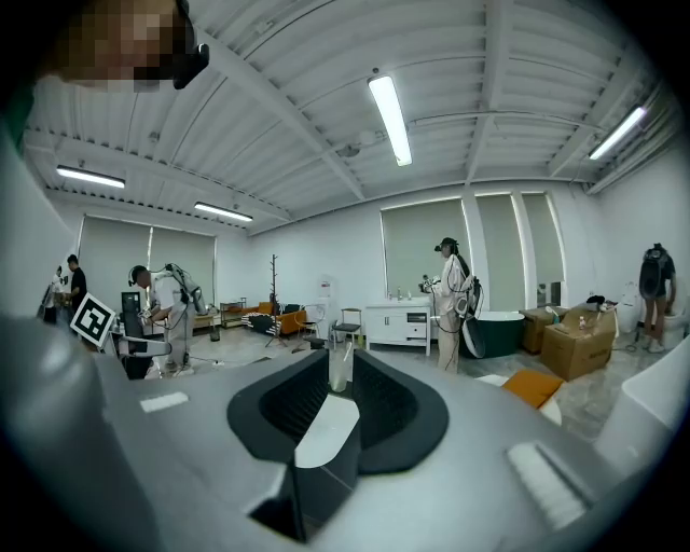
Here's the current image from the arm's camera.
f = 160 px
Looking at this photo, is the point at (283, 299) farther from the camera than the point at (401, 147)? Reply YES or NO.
YES
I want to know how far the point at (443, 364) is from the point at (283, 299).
3.54 metres
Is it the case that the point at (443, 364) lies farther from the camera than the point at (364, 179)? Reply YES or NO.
NO
